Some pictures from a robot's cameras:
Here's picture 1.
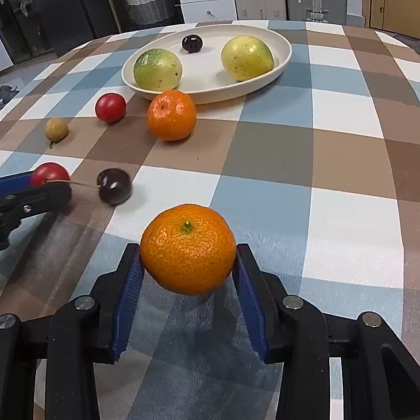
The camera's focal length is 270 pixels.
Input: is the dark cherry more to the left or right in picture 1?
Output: left
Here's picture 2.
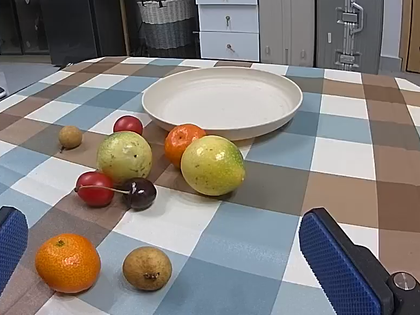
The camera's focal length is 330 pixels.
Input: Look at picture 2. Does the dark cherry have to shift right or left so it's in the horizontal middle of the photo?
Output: right
